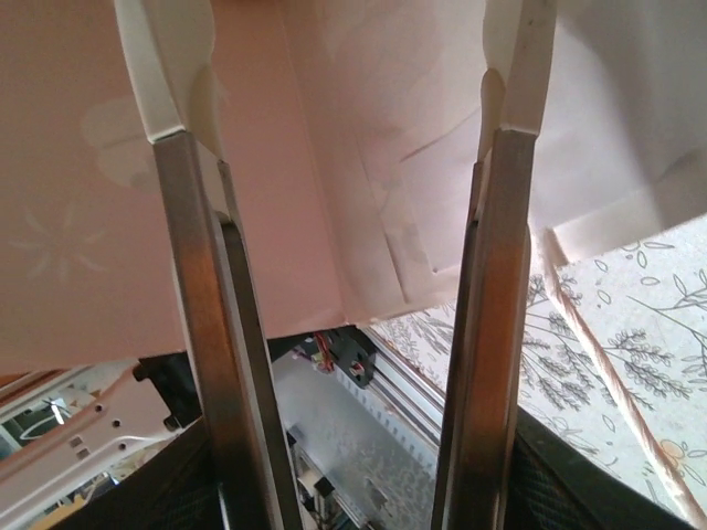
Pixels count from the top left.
Between point (507, 501) and point (423, 342), which is at greater depth?
Answer:
Point (423, 342) is the more distant one.
Between point (652, 188) and point (368, 467), which is at greater depth?
Answer:
Point (368, 467) is the more distant one.
Between point (224, 419) and point (295, 98), which is at greater depth?
Answer:
Point (295, 98) is the more distant one.
